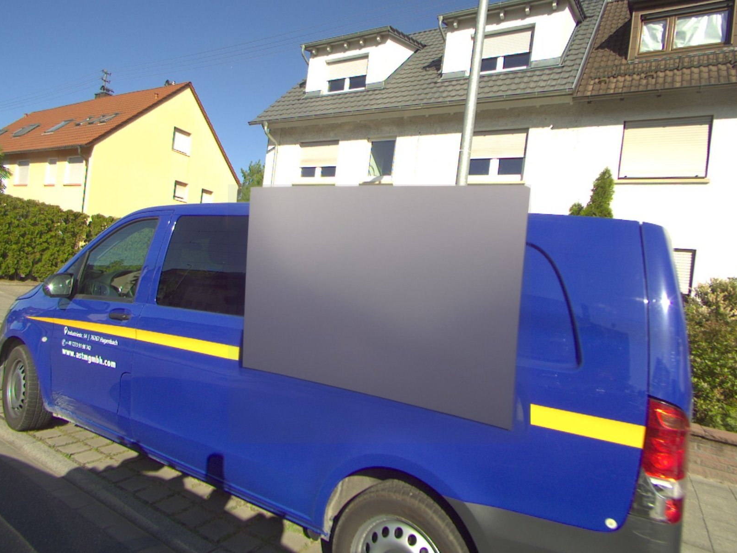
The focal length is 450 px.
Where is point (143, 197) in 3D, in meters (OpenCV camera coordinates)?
(-11.56, -3.87, 23.04)

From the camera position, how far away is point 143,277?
2.90m

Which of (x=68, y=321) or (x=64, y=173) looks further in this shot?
(x=64, y=173)

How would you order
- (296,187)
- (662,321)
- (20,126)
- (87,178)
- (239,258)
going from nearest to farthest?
(662,321), (239,258), (296,187), (87,178), (20,126)

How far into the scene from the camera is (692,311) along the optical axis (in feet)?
5.25

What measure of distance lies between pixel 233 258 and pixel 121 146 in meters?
23.2

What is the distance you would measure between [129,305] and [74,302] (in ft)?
2.18

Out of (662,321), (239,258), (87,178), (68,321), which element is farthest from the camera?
(87,178)

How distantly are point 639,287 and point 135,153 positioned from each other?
25040 millimetres

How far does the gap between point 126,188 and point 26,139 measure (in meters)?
9.55

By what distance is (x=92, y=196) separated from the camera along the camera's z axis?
20.9 m

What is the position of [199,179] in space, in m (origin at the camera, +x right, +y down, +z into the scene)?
(-9.73, -5.38, 25.90)

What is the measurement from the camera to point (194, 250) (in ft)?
9.09

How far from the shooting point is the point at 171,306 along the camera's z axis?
2.66 metres

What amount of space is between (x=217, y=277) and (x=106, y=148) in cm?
2277

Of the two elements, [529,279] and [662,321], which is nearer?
[662,321]

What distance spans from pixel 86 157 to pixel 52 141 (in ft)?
13.4

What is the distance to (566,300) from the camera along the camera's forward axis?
172 cm

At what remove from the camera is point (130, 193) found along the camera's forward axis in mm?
22400

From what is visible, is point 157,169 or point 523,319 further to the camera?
point 157,169

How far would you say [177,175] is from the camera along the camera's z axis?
80.7 feet

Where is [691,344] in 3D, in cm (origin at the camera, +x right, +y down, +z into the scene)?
(107, 22, 154)

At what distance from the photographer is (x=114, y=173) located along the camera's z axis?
21.6 metres
